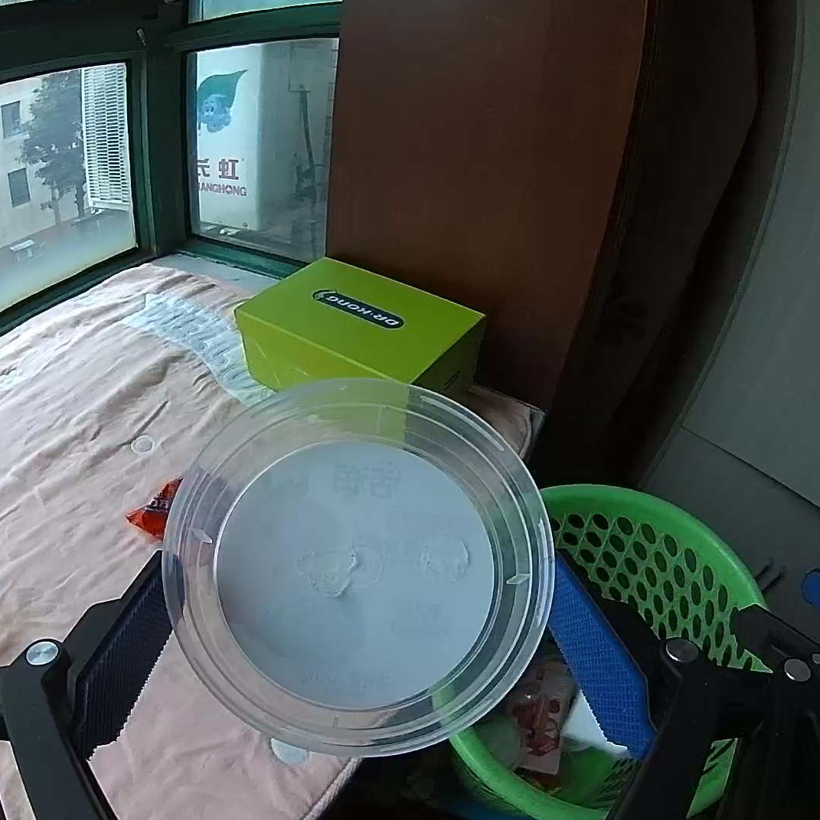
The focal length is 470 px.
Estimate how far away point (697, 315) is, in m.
0.579
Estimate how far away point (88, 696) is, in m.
0.061
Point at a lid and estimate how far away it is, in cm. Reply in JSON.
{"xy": [360, 567], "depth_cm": 11.5}
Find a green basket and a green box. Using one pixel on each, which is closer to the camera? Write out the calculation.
Green basket: at (650, 557), depth ≈ 34.3 cm
Green box: at (335, 318), depth ≈ 42.7 cm
Compare the depths: 34.3 < 42.7
Answer: green basket
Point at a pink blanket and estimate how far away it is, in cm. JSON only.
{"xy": [21, 460], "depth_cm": 38.7}
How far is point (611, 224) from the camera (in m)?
0.351
